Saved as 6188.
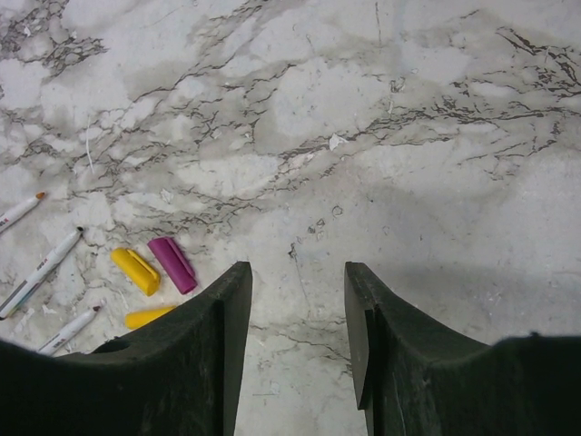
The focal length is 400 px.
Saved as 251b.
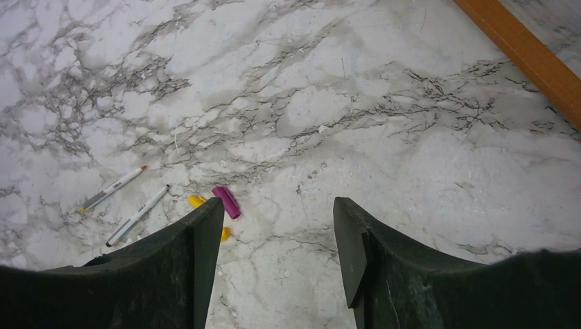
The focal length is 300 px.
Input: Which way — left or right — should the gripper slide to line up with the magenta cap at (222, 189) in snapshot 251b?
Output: left
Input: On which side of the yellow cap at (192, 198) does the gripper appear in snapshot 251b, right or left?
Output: right
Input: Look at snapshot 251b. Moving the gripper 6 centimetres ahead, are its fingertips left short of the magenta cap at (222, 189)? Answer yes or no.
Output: yes
